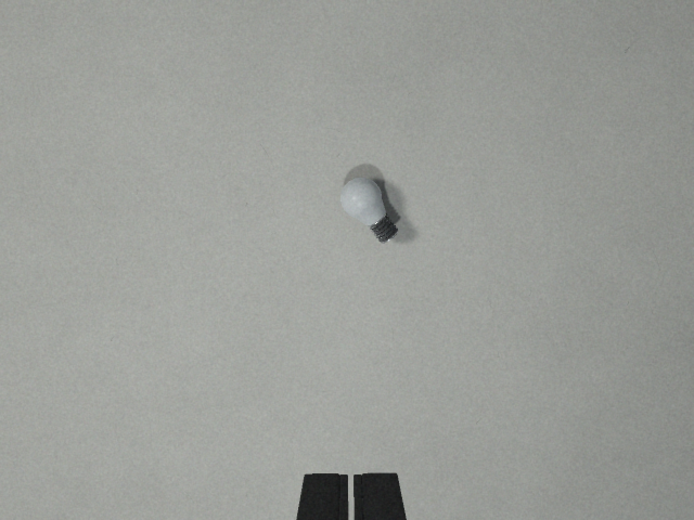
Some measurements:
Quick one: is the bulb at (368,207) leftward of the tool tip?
no
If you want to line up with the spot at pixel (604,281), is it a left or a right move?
Right.
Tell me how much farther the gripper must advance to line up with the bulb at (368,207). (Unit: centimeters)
Approx. 22.5 cm.
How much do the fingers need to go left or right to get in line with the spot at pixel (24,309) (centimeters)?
Roughly 20.7 cm left for the spot at pixel (24,309).
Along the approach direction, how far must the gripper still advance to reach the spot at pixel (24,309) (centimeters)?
24.3 cm.
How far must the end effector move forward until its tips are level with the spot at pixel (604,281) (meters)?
Close to 0.252 m.
